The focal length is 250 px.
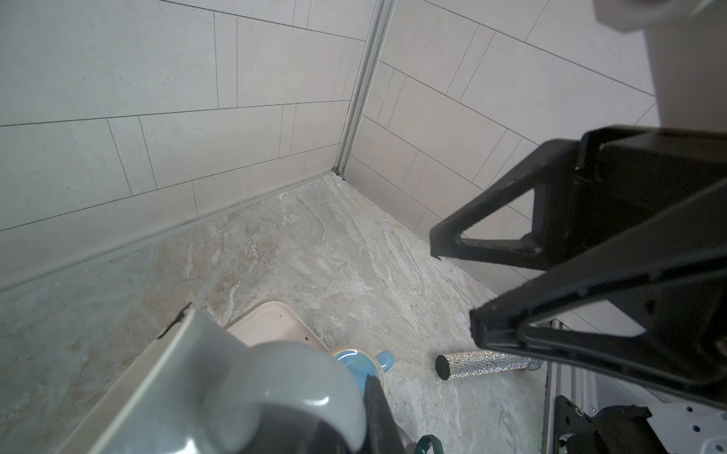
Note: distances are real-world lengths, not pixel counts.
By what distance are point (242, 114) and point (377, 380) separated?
54.4cm

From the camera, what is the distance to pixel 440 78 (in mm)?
605

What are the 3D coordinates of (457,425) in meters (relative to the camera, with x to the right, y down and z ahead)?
(0.171, 0.275, 0.403)

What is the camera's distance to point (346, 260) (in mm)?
570

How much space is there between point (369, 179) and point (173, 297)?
608 mm

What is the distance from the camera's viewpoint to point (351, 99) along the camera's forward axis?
2.380 feet

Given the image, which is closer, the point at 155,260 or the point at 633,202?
the point at 633,202

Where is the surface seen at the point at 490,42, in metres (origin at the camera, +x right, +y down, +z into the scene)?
(0.291, -0.390, 0.528)

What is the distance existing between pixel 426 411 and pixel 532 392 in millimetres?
244

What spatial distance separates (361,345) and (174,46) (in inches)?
20.32

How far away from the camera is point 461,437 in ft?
1.29

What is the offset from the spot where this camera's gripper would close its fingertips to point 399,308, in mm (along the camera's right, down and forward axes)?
(100, 79, 430)

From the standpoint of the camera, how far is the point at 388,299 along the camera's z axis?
1.743ft

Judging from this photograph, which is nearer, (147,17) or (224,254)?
(147,17)

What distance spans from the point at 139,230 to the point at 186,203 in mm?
90

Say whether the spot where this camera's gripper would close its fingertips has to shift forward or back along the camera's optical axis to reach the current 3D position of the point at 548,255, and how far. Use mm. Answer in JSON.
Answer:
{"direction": "forward", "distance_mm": 50}

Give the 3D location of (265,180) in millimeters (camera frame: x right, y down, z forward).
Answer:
(-220, -146, 649)

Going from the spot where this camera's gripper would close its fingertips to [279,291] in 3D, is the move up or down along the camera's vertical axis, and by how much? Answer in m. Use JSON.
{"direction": "down", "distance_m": 0.036}

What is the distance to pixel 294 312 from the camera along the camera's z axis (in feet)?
1.42

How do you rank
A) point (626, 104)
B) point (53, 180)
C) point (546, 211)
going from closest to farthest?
point (546, 211) < point (53, 180) < point (626, 104)

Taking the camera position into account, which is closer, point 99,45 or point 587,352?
point 587,352

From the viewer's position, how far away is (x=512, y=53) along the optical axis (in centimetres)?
51.5

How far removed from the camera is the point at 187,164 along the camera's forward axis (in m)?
0.47

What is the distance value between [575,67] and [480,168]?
0.23m

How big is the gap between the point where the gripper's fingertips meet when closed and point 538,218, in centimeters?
12.9

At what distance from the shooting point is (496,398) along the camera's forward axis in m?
0.45

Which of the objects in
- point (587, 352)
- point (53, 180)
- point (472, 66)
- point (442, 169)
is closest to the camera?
point (587, 352)
